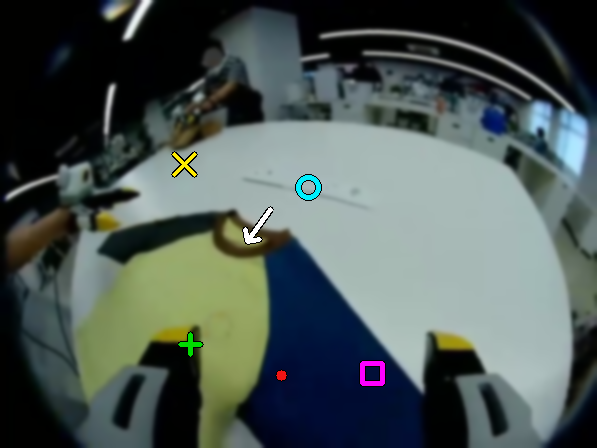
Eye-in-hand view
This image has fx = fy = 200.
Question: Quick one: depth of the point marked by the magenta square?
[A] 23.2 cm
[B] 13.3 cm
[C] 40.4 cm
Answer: B

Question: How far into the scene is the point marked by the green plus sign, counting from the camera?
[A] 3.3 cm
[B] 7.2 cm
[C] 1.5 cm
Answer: B

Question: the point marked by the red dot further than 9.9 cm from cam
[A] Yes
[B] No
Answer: A

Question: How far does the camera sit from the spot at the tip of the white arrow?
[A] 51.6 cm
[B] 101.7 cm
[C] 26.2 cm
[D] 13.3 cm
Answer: C

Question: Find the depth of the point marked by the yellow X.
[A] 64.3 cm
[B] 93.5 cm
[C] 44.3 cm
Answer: A

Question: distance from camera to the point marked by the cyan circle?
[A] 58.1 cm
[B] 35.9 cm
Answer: B

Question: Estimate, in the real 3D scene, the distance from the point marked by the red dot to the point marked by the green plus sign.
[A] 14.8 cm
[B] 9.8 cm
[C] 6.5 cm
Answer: B

